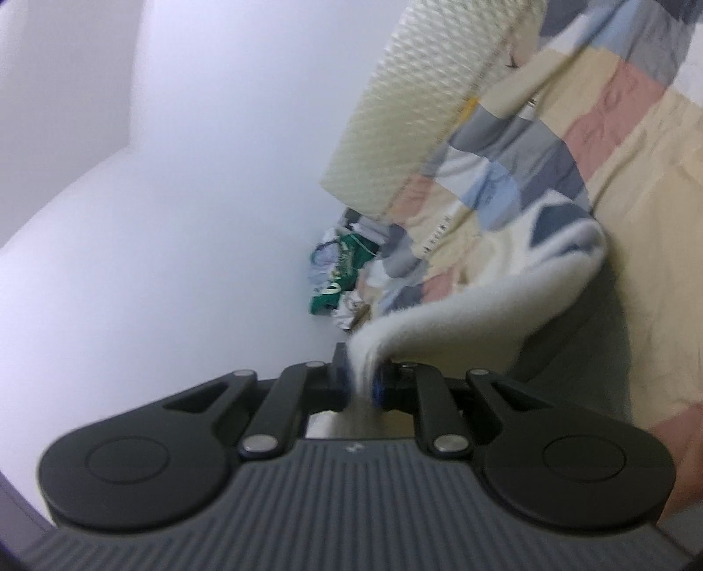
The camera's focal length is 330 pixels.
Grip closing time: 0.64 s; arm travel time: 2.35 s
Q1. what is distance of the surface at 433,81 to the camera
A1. 1.09 m

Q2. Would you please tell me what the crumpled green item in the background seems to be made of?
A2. Fabric

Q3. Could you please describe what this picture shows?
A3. A black two-fingered gripper is holding part of a patterned cloth that is spread out beside a pale wall, with a quilted white item and some crumpled fabric further back.

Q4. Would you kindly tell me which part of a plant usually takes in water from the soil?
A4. A plant usually takes in water from the soil through its roots.

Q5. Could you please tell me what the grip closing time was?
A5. 0.64 s

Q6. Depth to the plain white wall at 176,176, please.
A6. 1.63 m

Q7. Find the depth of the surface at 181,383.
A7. 1.25 m

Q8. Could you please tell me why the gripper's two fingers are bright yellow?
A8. The gripper's fingers are actually black, not bright yellow.

